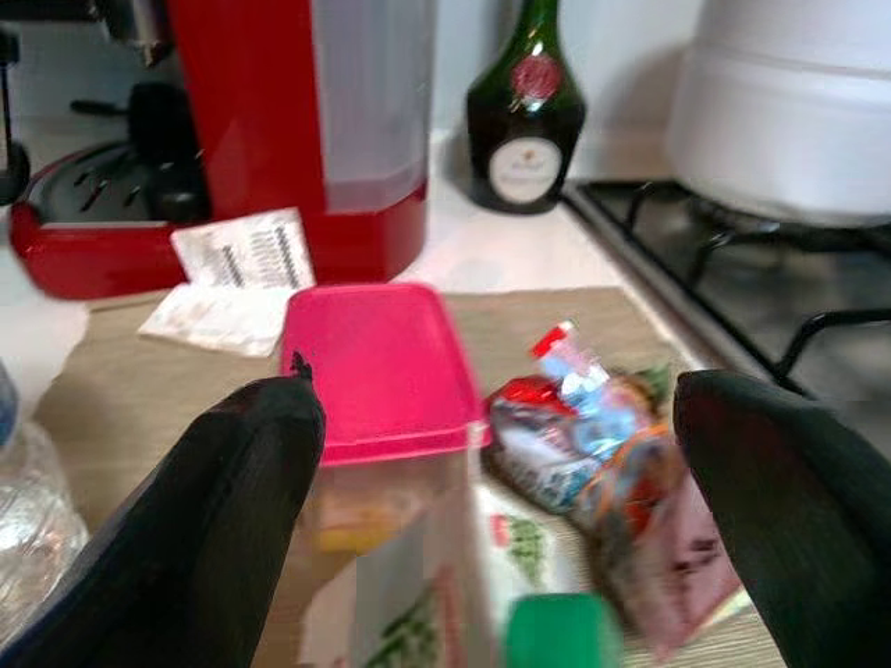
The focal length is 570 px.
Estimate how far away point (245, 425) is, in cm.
7.5
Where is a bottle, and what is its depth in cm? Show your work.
Pixel: (524, 105)
Opposite edges: (467, 107), (584, 107)
Apparent span = 584 - 467 = 117 px
True span: about 9.2 cm
Depth = focal length * true span / apparent span = 570 * 9.2 / 117 = 44.8 cm
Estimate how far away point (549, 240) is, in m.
0.450
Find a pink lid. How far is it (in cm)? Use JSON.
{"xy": [397, 390], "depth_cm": 20.3}
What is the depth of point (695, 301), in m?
0.363
